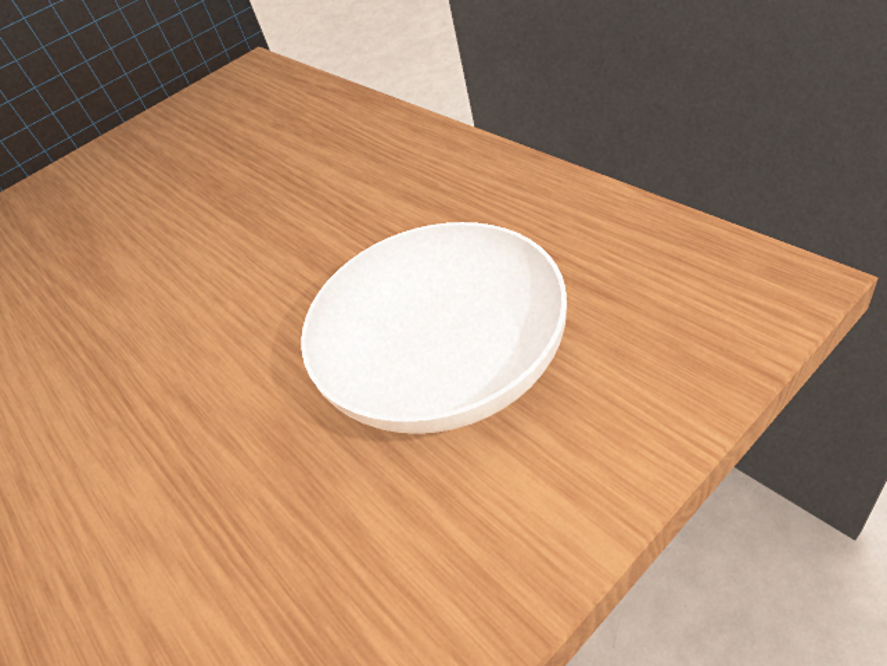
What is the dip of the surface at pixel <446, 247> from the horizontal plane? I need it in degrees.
62 deg
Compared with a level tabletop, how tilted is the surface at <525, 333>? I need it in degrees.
27 deg
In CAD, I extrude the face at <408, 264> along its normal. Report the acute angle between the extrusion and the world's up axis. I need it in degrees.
52 deg
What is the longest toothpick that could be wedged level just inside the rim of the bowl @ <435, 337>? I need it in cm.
15.0 centimeters
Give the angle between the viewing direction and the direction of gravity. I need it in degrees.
44 deg
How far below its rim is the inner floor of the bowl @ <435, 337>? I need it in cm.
3.5 centimeters
